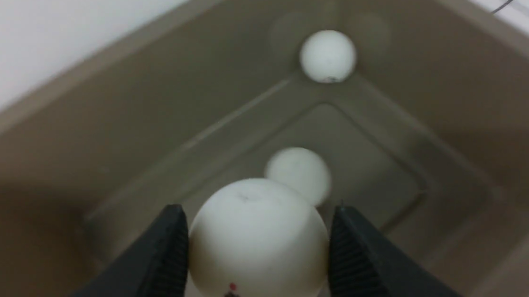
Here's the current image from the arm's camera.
object width the white table tennis ball at pixel (328, 53)	4.0 cm
camera depth of the white table tennis ball at pixel (328, 53)	29.9 cm
